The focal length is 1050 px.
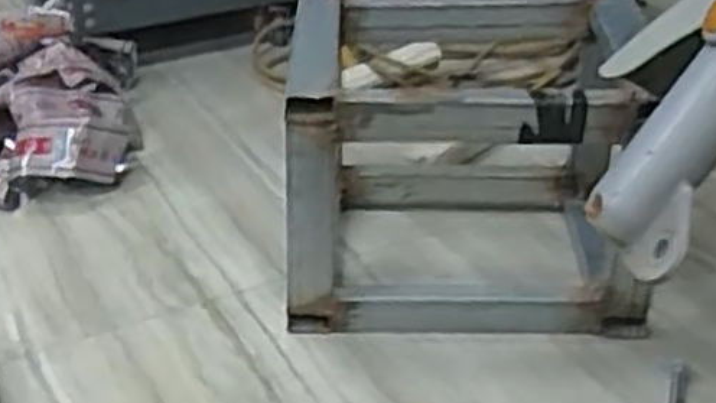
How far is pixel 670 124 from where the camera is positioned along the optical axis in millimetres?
500

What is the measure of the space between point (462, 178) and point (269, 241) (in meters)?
0.214

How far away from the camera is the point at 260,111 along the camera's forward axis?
52.01 inches

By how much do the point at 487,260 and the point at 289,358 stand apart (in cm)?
26.1

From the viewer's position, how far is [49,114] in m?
1.121

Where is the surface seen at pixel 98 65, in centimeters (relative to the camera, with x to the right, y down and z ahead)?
(-33.0, -17.3, 132.0)

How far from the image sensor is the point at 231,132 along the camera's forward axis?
1269 mm

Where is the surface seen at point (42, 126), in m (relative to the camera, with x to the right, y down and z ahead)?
(-0.338, -0.080, 1.107)

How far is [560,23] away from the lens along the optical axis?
1019mm

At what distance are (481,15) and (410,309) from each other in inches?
11.89

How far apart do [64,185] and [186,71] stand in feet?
1.119

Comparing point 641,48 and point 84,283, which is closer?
point 641,48

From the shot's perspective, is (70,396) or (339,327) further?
(339,327)

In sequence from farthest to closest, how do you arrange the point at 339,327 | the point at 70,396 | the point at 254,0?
the point at 254,0 → the point at 339,327 → the point at 70,396

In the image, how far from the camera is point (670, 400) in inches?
33.91

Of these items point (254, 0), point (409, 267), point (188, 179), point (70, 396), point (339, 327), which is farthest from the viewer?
point (254, 0)

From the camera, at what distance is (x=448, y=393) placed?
0.868 metres

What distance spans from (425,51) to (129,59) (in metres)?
0.388

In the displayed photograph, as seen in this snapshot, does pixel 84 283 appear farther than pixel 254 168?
No

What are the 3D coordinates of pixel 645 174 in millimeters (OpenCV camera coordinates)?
(137, -13, 506)

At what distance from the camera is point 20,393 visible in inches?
33.55

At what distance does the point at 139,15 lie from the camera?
53.75 inches

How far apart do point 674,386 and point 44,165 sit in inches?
26.14
